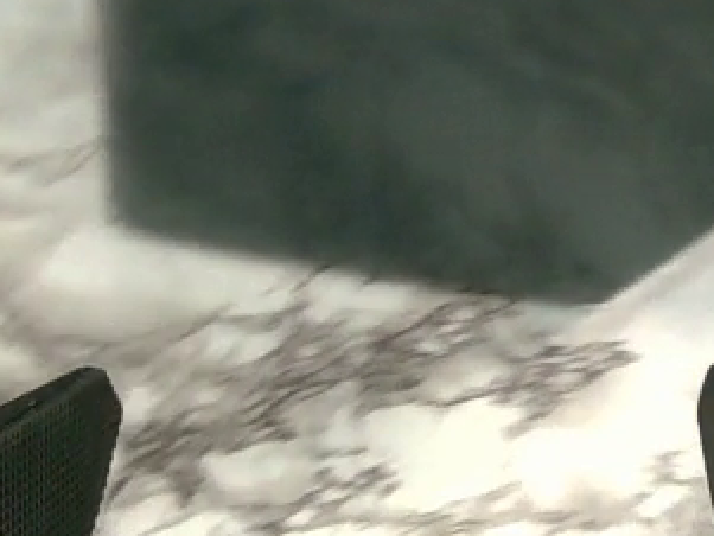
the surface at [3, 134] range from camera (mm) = 395
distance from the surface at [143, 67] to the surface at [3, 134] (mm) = 129
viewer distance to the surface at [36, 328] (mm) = 366
